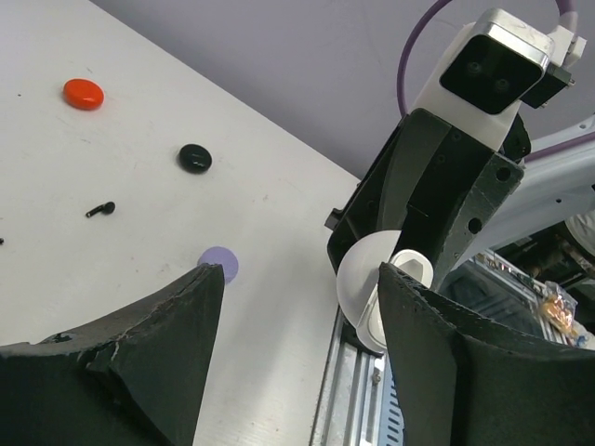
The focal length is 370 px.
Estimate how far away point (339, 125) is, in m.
0.739
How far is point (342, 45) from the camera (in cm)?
63.8
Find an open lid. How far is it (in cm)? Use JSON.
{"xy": [363, 283], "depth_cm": 16.5}
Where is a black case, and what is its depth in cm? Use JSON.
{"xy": [193, 158], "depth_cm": 53.4}
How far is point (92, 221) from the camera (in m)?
0.420
